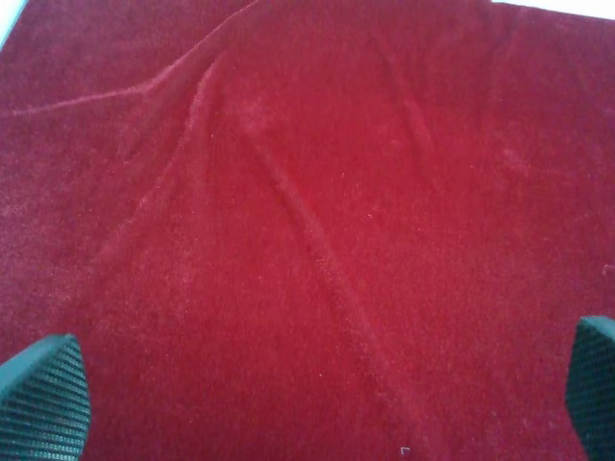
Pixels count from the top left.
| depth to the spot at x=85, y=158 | 440 mm |
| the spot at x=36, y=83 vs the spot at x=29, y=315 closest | the spot at x=29, y=315 |
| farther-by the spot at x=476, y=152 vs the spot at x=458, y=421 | 126 mm |
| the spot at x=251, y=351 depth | 373 mm |
